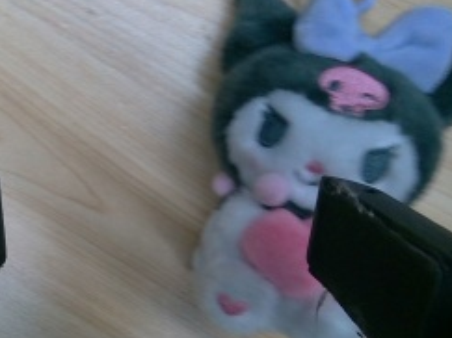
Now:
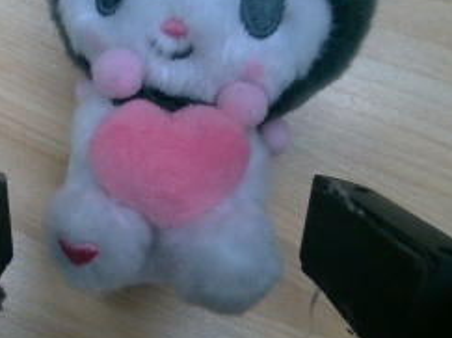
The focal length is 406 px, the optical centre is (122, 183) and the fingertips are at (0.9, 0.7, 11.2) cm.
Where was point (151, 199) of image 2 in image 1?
[291, 280]
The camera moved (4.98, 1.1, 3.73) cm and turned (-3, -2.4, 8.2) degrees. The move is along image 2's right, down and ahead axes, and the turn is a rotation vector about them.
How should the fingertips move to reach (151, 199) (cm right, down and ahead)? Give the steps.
In image 1: (291, 280)
Lens distortion: small
With the camera's turn undone = (291, 280) rotated by (3, 2.4, -8.2) degrees = (320, 233)
Disparity in x = 320 - 151 = 169 px
Pixels from centre = 320 - 122 = 198 px
Depth = (focal length · move right - pixels from centre · move ahead) / disparity = (406 · 4.98 - 198 · 3.73) / 169 = (2021.88 - 738.54) / 169 = 1283.34 / 169 = 7.6 cm
Right of the camera = (x - centre x) · depth / focal length = (151 - 122) · 7.6 / 406 = 0.5 cm
Down from the camera = (y - centre y) · depth / focal length = (199 - 183) · 7.6 / 406 = 0.3 cm
Offset = (right, down, depth) - fingertips = (0.5, 0.3, 7.6) - (0.9, 0.7, 11.2) = (-0.4, -0.4, -3.6) cm
Is that point where the fingertips would close? maybe
